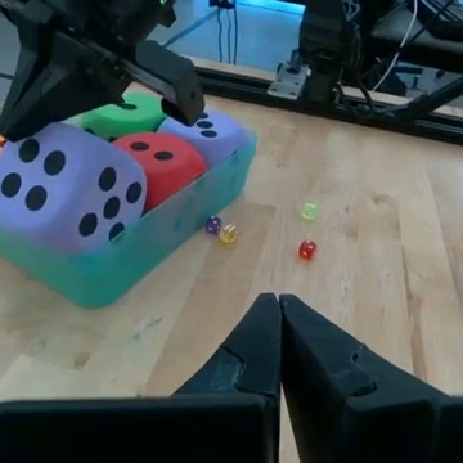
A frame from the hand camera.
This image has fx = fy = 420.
Which side of the red die at <166, 162>, right or left from the camera's view, is farther from the purple die at <68, 187> for a hand to reach in?
right
If the picture loses rows of pixels from its top, does the purple die at <68, 187> outlast the green die at <122, 116>?
yes
Pushing the red die at <166, 162> away from the purple die at <68, 187>: right or left, camera view?
right
